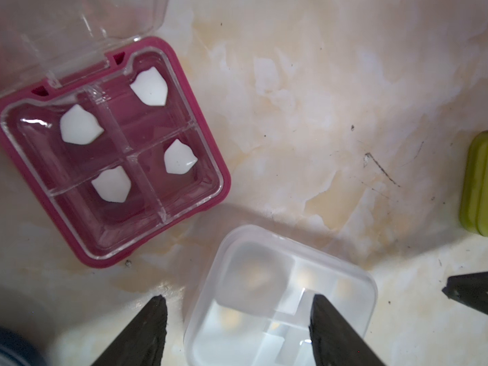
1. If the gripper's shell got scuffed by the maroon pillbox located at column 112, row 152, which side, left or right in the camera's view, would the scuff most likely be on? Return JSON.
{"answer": "left"}
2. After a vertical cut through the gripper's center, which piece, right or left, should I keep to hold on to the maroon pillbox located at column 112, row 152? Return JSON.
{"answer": "left"}
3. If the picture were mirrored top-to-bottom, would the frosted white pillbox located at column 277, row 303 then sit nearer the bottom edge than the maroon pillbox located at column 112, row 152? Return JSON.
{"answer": "no"}
